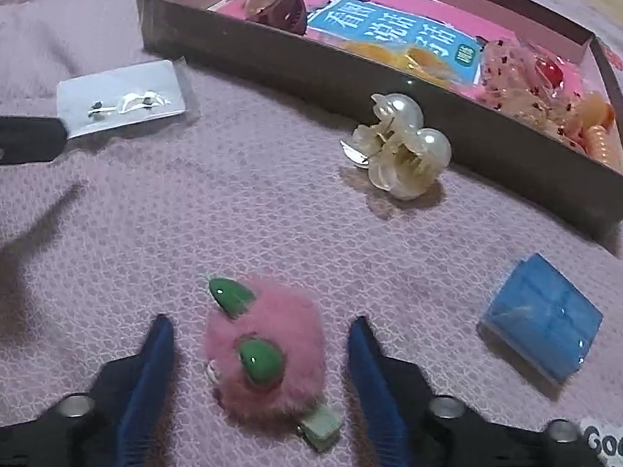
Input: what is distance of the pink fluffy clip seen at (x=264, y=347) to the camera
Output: ~10.2 centimetres
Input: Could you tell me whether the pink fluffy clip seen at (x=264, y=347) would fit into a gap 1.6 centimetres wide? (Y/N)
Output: N
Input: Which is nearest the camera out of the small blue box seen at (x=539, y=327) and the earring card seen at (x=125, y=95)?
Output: the small blue box
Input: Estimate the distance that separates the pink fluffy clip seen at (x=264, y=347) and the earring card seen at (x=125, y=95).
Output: ~14.8 centimetres
